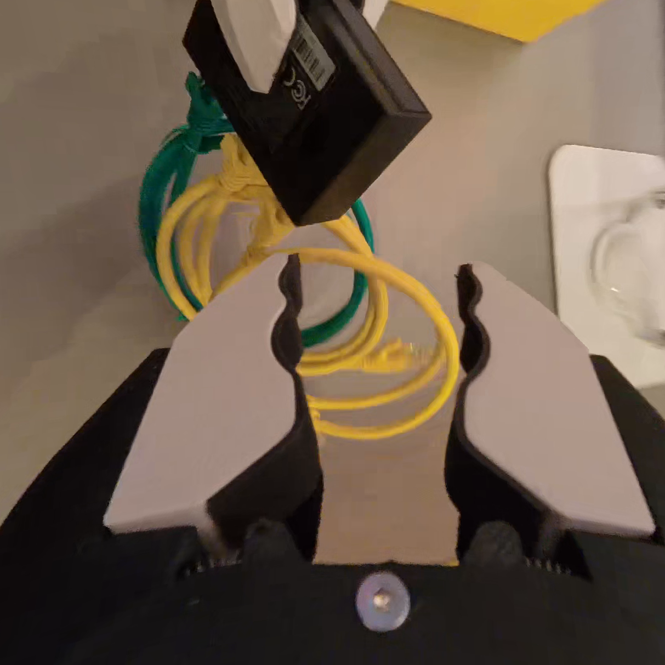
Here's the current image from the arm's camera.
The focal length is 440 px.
Looking through the camera, the surface at (485, 544) is about 5.9 centimetres away.
The camera sees the surface at (279, 279) at a depth of 11.4 centimetres.
The surface at (476, 77) and the surface at (612, 335) sit about 25.8 centimetres from each other.
Measured from the camera, the surface at (620, 293) is 37.5 centimetres away.
From the camera's viewpoint, the closer of the surface at (13, 254) and the surface at (612, 335) is the surface at (13, 254).
From the camera's viewpoint, the farther of the surface at (657, 18) and the surface at (476, 77) is the surface at (657, 18).
